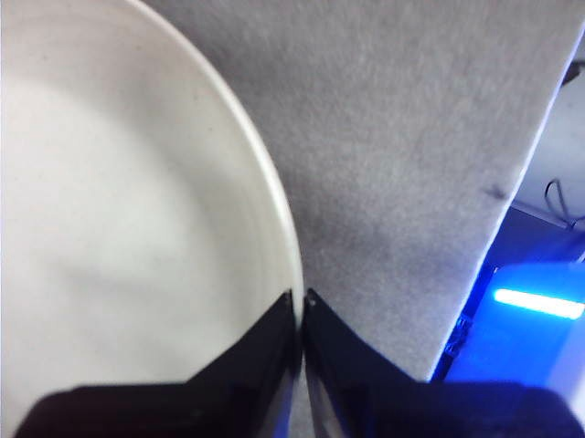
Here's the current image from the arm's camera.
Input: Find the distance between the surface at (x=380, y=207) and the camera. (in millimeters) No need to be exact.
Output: 186
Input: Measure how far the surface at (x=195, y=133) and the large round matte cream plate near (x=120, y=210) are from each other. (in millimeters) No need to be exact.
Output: 49
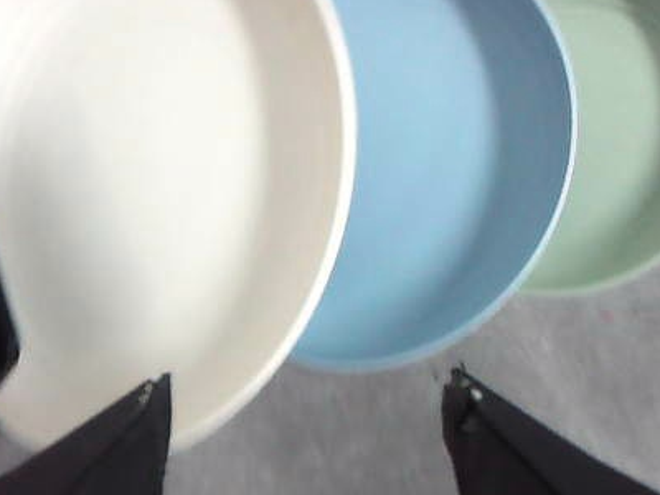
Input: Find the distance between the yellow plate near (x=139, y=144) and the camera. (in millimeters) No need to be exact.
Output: 293
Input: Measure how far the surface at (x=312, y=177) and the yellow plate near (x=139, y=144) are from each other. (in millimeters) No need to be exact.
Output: 90
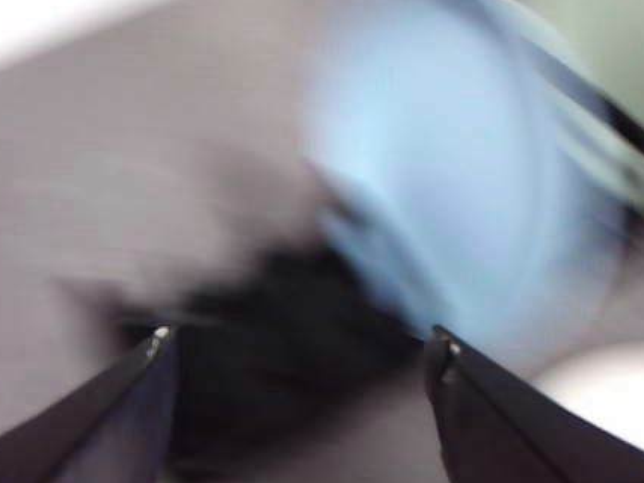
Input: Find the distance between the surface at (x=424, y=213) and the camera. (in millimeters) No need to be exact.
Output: 464
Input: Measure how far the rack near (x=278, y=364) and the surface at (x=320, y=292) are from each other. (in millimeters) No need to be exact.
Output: 60
